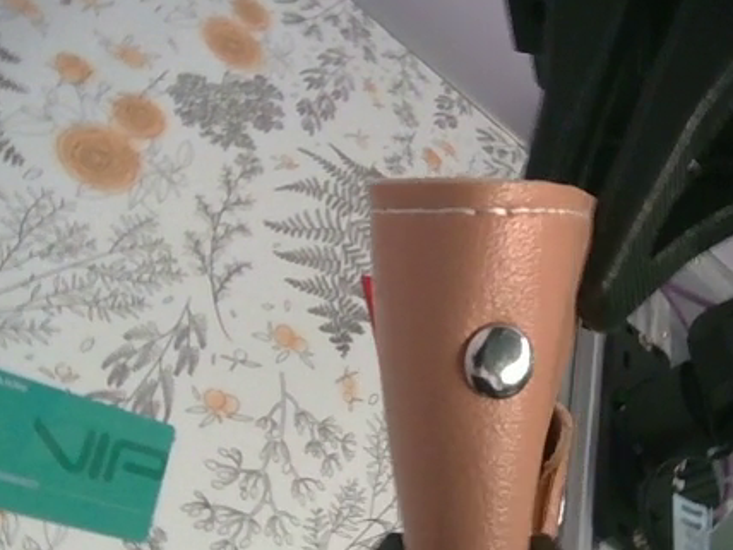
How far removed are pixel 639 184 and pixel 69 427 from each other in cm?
27.2

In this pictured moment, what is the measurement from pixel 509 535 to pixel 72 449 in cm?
27.9

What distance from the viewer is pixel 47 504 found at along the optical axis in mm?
298

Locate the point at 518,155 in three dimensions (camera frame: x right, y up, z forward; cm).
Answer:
(13.5, 10.5, 64.7)

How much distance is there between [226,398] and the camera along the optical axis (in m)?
0.366

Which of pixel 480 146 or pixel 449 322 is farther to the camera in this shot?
pixel 480 146

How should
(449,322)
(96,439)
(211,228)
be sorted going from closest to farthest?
(449,322) < (96,439) < (211,228)

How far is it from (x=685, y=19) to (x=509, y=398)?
0.086m

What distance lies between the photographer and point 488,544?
0.073 m

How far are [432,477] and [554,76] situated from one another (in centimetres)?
8.4

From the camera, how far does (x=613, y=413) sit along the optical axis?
1.685ft

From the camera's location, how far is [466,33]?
686 millimetres

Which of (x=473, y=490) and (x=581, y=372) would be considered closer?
(x=473, y=490)

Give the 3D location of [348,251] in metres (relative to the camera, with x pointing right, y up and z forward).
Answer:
(-0.009, 0.014, 0.464)

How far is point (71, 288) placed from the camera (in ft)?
1.149

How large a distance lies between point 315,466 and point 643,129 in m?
0.289

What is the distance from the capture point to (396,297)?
7.0 centimetres

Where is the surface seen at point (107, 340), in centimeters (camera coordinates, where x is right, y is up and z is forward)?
(-11.5, -3.0, 34.7)

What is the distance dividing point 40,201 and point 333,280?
0.518 feet

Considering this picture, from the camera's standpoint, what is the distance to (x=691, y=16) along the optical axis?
0.121 meters

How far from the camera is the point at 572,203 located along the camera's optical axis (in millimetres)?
70

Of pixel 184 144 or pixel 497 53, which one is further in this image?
pixel 497 53

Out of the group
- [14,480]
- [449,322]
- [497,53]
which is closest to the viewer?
[449,322]
